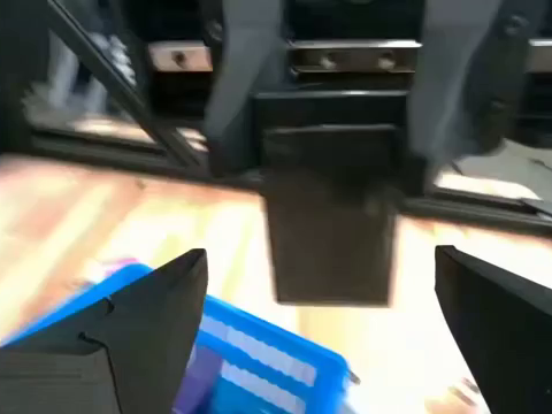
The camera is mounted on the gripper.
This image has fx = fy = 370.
Now find how far the surface at [351, 326] is from the surface at [278, 373]. Use a full sentence. Answer: The straight-line distance between the surface at [278, 373] and the surface at [351, 326] is 10.0 cm.
Going by depth from the camera, is the surface at [351, 326] the nearer one relative to the surface at [63, 200]? Return a boolean. Answer: true
How far away from the viewer does the surface at [315, 346] sit? Use a full sentence. Answer: Seen from the camera, the surface at [315, 346] lies at a depth of 20.6 cm.
Taking 40 cm as the threshold, is the surface at [278, 373] beyond it from the camera? Return a boolean. Answer: false
Can you tell if the surface at [530, 382] is more than 5 cm away from the camera? Return a boolean. Answer: true
